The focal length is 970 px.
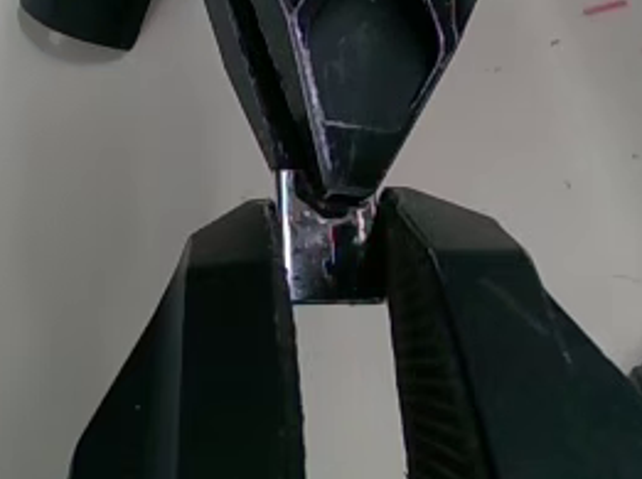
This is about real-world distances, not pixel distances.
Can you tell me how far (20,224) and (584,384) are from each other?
23.9 cm

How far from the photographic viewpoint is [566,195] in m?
0.238

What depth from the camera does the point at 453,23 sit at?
0.102m

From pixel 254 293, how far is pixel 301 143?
26 mm

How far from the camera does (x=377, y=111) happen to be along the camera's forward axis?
99 millimetres

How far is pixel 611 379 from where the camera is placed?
70 millimetres

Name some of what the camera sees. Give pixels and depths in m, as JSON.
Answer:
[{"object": "tiny receiver", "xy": [330, 249], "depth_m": 0.097}]

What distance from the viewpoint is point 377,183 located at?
100 mm

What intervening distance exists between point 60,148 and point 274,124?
0.204m

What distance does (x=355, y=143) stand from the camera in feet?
0.322

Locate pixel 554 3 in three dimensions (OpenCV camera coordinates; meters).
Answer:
(0.063, -0.064, 0.264)

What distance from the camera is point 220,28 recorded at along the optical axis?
0.112 m

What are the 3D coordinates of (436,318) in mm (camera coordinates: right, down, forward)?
(9, 6, 77)

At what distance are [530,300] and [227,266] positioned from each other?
0.024m

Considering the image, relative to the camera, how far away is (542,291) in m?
0.077
